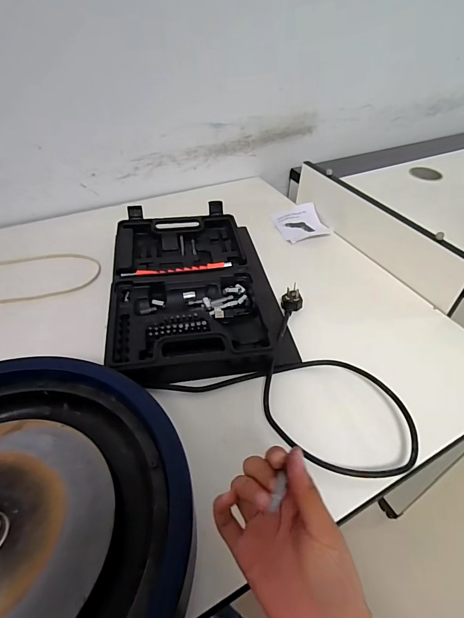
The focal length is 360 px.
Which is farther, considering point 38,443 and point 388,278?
point 388,278

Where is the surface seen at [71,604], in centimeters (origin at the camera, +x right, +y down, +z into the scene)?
(-10.5, 19.4, 23.6)

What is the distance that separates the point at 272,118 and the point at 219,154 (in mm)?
145

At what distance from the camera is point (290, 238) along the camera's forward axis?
66.8 centimetres

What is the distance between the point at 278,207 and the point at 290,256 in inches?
6.09

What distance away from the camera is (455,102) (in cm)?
100.0

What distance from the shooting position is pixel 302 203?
741 millimetres

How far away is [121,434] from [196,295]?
23.7 centimetres

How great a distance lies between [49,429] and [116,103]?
1.901 ft

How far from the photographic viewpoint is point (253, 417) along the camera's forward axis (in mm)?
407

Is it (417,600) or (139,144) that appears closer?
(139,144)

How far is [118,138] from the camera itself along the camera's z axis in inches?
26.43

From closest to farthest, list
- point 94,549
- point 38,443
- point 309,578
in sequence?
point 309,578, point 94,549, point 38,443

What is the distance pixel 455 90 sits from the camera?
983mm

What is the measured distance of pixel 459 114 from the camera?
3.354 ft

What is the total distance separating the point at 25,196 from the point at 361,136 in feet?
2.587

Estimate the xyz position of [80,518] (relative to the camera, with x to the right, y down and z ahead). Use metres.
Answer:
(-0.115, 0.159, 0.272)

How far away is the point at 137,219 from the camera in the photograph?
628mm

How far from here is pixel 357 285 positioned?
608 millimetres

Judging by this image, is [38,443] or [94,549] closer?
[94,549]

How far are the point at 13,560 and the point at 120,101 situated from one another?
67.9 cm

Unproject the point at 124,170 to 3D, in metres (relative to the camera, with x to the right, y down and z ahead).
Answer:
(-0.211, -0.271, 0.704)

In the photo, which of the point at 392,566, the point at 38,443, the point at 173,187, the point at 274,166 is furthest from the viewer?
the point at 392,566
